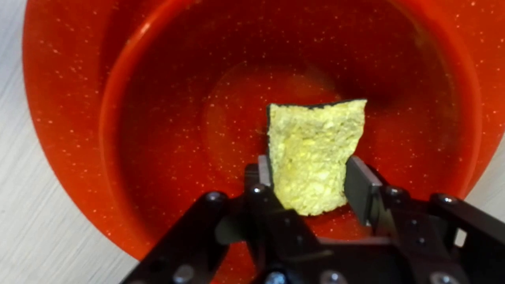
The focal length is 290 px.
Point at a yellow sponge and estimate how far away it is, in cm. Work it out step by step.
Position in the image: (316, 154)
Edge pixels: (316, 106), (321, 214)
Apparent size = √((321 - 316)² + (214 - 106)²) = 108 px
Physical size ≈ 6.2 cm
Distance from the camera = focal length · physical size / apparent size = 290 · 6.2 / 108 = 16.6 cm
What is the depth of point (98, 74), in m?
0.149
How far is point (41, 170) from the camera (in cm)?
18.6
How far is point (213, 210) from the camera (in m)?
0.111
